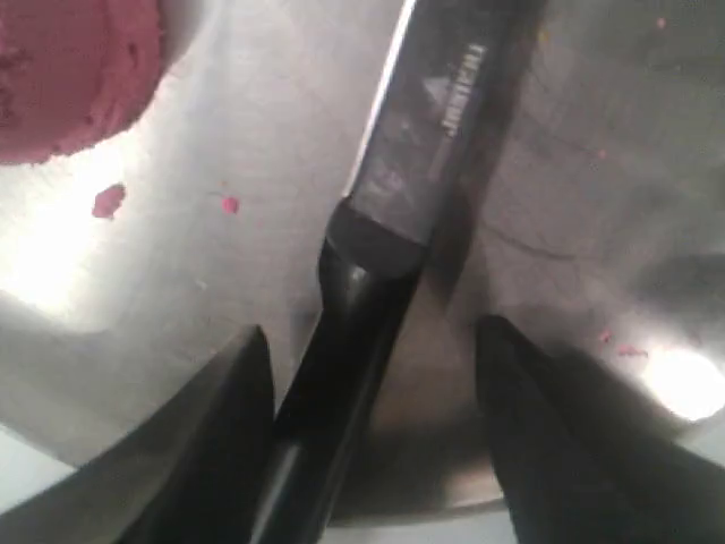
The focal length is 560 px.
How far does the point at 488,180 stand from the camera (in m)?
0.106

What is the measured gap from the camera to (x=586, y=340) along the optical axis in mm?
113

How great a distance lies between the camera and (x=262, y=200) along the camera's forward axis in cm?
11.6

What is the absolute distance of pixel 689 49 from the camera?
0.307 ft

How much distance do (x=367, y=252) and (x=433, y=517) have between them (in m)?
0.071

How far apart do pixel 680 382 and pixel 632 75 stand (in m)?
0.061

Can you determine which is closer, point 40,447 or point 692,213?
point 692,213

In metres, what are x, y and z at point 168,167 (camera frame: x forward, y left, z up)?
(0.117, 0.040, 0.017)

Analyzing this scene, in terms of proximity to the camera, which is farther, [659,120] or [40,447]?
[40,447]

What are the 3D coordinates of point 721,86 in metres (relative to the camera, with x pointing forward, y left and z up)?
(0.094, -0.060, 0.027)

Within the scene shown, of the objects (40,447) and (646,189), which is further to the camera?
(40,447)

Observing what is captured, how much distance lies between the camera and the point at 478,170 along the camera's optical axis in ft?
0.346

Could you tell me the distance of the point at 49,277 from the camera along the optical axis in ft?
0.428

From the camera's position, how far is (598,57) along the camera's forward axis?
9.6cm

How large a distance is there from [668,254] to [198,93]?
95mm

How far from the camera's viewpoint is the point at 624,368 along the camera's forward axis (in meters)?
0.114

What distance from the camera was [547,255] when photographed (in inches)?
4.29

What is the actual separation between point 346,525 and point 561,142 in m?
0.102

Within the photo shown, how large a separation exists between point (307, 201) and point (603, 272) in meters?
0.060

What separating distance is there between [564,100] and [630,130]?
13mm

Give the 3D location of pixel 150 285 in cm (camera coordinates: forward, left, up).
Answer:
(12.7, 4.8, -0.9)
